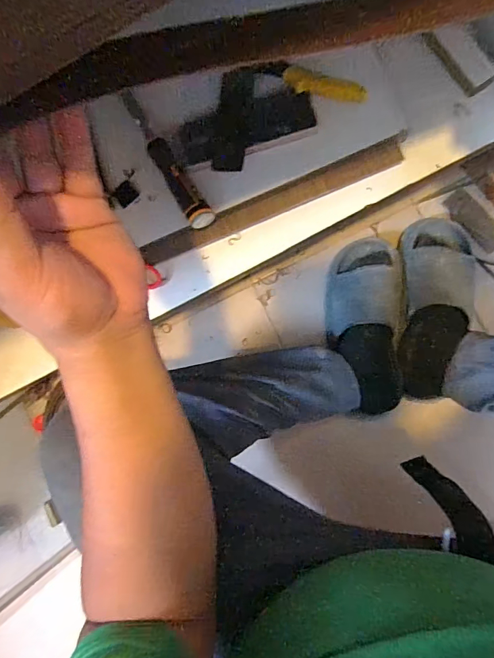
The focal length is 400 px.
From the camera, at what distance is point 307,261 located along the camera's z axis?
2.326 ft

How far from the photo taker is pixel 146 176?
0.56 metres

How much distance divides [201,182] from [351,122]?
0.668ft

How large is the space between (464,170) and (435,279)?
206mm

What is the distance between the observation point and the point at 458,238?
62.9 cm

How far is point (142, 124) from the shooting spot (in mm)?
546

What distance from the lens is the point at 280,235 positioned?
58.4cm

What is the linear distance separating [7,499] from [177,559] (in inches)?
32.52

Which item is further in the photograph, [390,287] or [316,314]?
[316,314]

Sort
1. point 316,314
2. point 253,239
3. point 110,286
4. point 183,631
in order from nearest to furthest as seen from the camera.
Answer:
1. point 110,286
2. point 183,631
3. point 253,239
4. point 316,314

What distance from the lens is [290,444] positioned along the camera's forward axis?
680 mm

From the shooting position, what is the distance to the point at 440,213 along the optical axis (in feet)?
2.24

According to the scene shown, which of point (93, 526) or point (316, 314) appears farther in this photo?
point (316, 314)

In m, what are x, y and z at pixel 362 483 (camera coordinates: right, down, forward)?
(0.187, 0.249, 0.655)

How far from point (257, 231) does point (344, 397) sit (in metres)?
0.27

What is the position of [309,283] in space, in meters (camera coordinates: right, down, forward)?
(0.109, -0.080, 0.709)

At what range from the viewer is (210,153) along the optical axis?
51.9cm

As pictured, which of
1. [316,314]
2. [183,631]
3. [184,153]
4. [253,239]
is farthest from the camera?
[316,314]

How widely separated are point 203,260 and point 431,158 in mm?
338

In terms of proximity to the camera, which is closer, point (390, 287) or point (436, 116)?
point (436, 116)

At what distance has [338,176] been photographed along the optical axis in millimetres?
547

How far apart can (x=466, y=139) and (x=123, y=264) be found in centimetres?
51.6

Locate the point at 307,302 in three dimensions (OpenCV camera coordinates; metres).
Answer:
(0.106, -0.046, 0.709)
